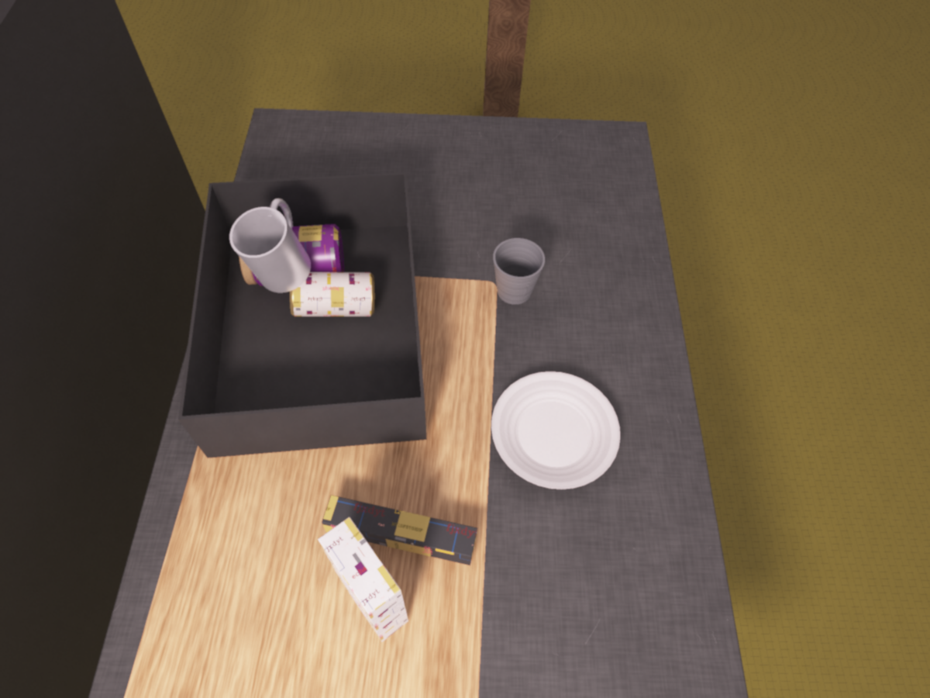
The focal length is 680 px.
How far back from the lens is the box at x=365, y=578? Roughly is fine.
Around 68 centimetres.
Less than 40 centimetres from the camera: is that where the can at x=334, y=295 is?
Nope
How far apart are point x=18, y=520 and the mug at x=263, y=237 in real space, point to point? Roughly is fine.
roughly 51 centimetres
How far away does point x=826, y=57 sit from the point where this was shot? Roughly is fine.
243 centimetres.
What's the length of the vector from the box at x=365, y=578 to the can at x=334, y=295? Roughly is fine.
roughly 45 centimetres
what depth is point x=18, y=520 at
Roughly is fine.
It's 93 centimetres away.
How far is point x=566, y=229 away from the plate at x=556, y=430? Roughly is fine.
Just about 38 centimetres.
